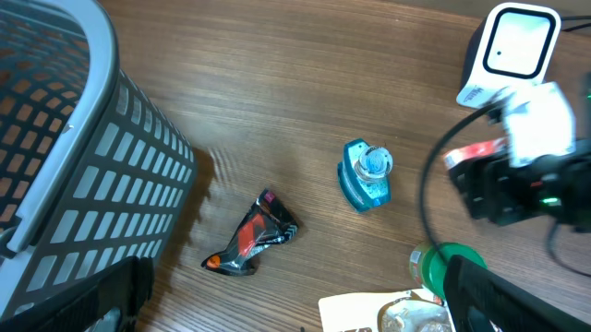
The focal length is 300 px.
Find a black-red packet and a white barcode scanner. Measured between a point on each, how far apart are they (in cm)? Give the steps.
Black-red packet: at (268, 227), depth ~ 42.7 cm
White barcode scanner: at (513, 38), depth ~ 39.2 cm
Difference in the image plane ~ 41.7 cm
Depth difference = 42.7 - 39.2 = 3.5 cm
Straight-line distance = sqrt(difference in the image plane**2 + depth difference**2) = sqrt(41.7**2 + 3.5**2) = 41.8 cm
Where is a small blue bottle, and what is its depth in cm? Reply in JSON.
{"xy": [364, 169], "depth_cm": 27.6}
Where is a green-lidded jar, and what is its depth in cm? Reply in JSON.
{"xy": [428, 266], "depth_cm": 34.0}
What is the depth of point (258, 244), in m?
0.42
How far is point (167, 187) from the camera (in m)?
0.37
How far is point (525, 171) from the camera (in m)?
0.27
